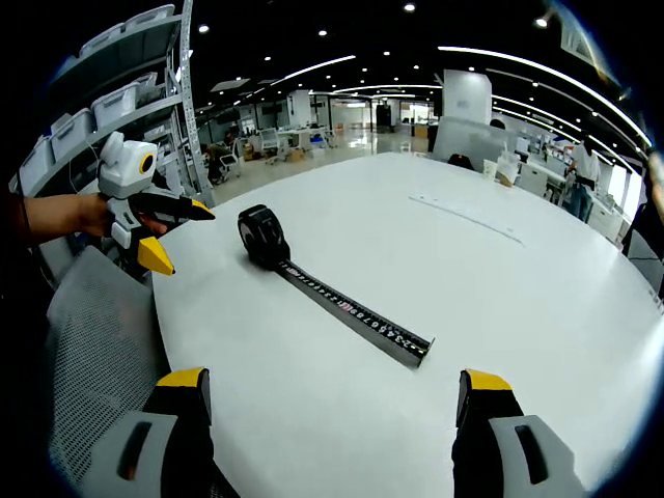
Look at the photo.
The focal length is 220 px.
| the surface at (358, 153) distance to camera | 399 cm. |
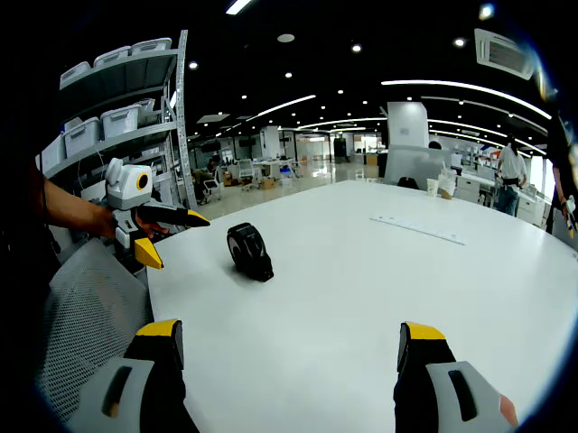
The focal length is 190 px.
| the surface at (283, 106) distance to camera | 461 cm. |
